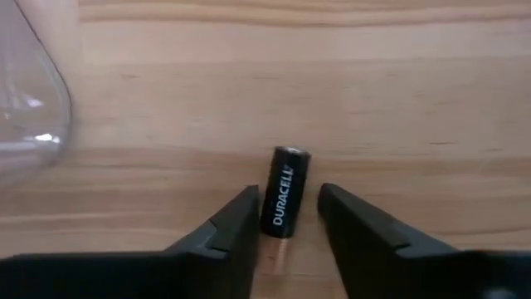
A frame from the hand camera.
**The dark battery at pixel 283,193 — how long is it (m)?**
Maybe 0.034 m.

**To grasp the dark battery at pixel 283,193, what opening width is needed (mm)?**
It measures about 13 mm.

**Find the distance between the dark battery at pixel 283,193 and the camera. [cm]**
Maybe 9.8 cm.

